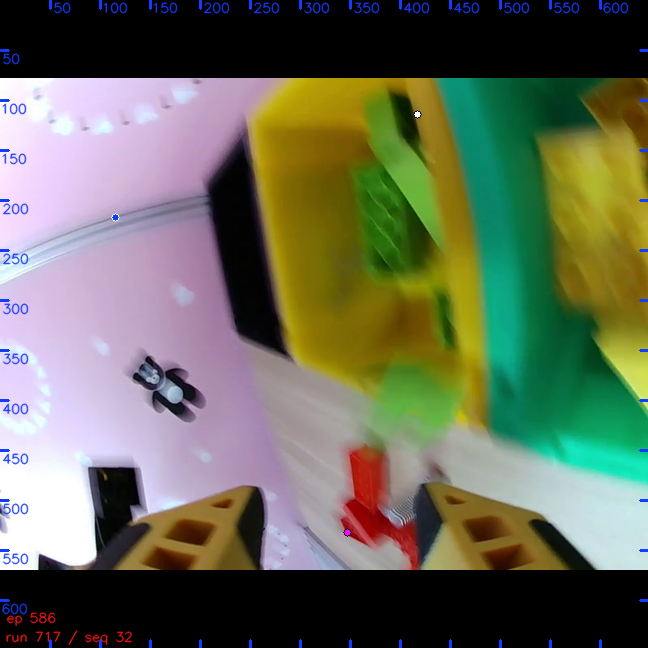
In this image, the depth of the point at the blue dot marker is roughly 464 millimeters.
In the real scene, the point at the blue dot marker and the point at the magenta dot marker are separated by 604 millimeters, point to point.
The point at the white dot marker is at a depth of 74 millimeters.
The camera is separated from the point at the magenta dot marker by 377 millimeters.
